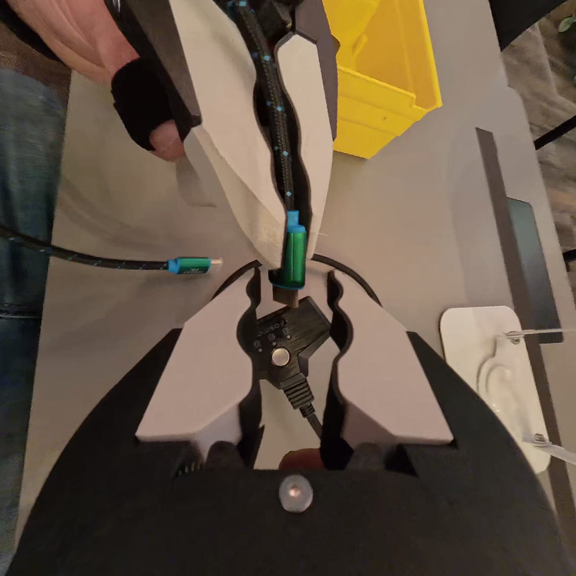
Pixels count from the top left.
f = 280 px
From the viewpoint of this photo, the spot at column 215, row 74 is 3.8 inches away.
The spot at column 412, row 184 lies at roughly 15.9 inches from the camera.
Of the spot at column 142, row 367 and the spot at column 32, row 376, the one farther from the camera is the spot at column 32, row 376.
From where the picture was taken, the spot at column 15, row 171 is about 9.7 inches away.
